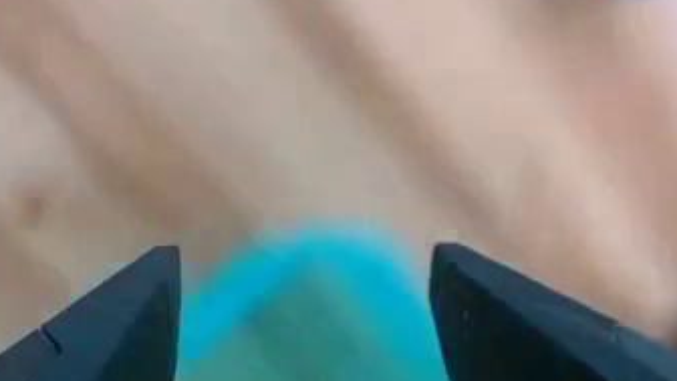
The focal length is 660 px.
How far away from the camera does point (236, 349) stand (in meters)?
0.23

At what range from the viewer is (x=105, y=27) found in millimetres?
211

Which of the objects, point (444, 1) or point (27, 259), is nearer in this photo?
point (27, 259)

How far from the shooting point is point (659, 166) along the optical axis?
10.94 inches

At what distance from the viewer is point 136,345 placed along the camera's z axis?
0.07 meters

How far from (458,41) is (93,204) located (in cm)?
14.5

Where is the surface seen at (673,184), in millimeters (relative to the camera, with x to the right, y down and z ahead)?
(134, -3, 280)

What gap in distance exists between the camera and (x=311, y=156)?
0.23 meters

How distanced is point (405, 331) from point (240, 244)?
0.07 metres

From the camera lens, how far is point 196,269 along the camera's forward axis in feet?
0.73

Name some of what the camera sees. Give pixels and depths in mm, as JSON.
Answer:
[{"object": "translucent green bin", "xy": [303, 355], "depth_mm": 237}]

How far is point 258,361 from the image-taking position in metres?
0.23

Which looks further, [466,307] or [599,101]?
[599,101]

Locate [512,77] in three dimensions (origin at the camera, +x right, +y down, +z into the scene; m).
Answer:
(0.065, -0.043, 0.257)

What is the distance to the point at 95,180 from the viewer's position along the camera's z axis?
213 mm

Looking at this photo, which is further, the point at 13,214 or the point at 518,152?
the point at 518,152

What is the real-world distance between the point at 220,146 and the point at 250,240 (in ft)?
0.11

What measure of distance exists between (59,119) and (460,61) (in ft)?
0.48
